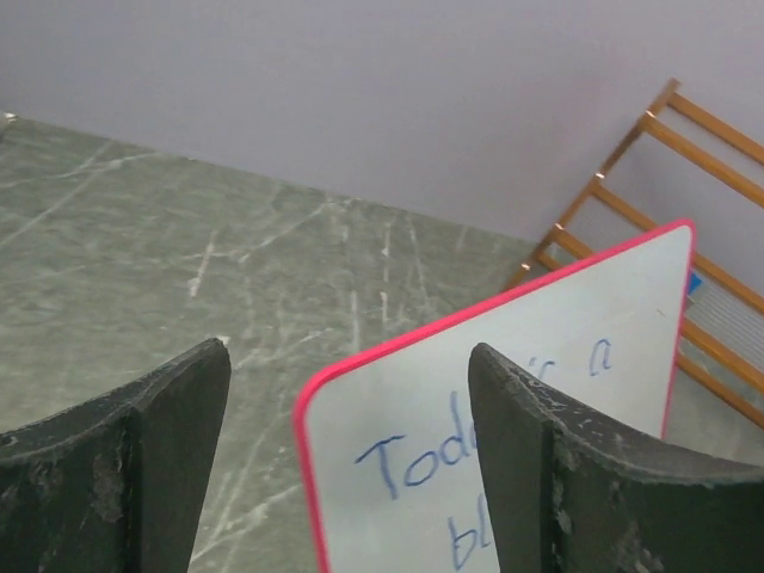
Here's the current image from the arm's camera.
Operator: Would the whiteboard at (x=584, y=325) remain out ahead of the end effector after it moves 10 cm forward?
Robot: Yep
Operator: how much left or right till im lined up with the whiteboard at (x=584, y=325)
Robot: Should be 17.4 cm to the right.
